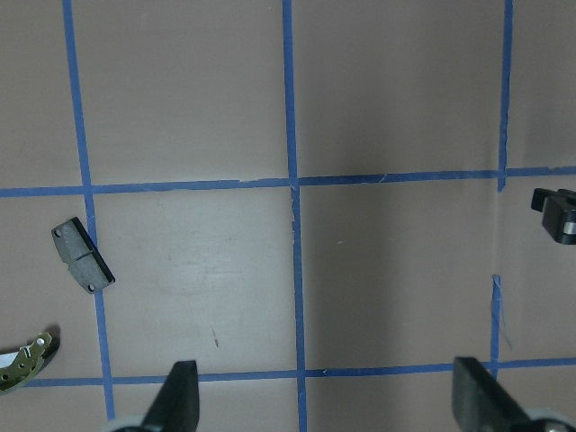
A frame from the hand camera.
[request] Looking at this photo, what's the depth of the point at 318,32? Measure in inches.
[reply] 18.1
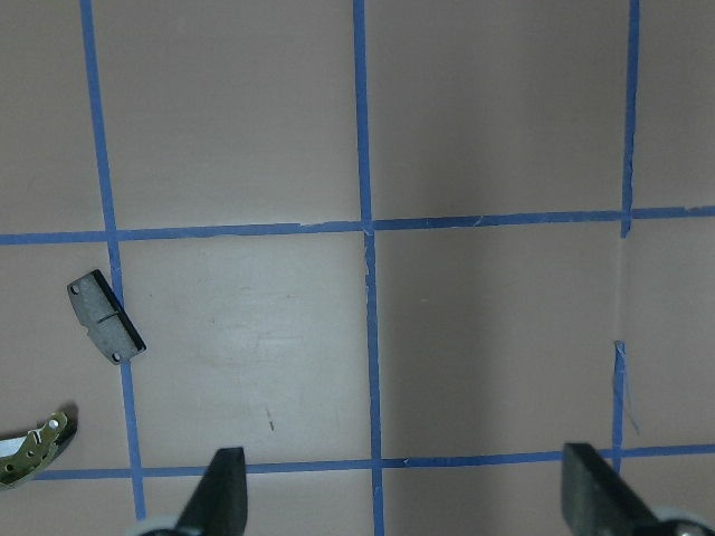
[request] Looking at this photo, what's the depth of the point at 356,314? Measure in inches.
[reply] 19.5
